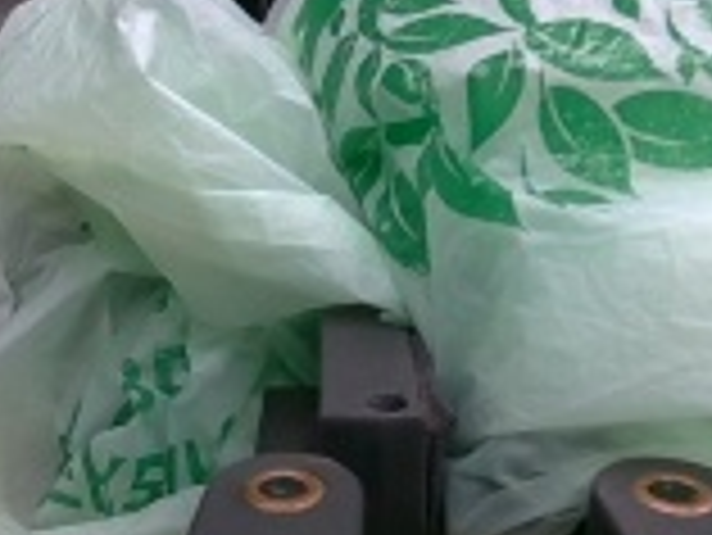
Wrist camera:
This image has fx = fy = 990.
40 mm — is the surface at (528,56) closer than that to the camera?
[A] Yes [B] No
[B] No
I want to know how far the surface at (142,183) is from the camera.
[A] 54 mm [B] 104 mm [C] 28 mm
[B] 104 mm
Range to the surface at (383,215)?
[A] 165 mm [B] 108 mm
[B] 108 mm
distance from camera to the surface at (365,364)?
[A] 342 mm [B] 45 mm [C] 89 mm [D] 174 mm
[C] 89 mm
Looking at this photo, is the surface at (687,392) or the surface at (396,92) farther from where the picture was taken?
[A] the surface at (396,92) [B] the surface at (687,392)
[A] the surface at (396,92)
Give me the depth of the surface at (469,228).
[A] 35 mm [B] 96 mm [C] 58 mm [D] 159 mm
[B] 96 mm
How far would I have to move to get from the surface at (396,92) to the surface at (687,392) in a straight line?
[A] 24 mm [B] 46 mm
[B] 46 mm
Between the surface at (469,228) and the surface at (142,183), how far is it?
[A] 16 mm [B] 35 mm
[B] 35 mm
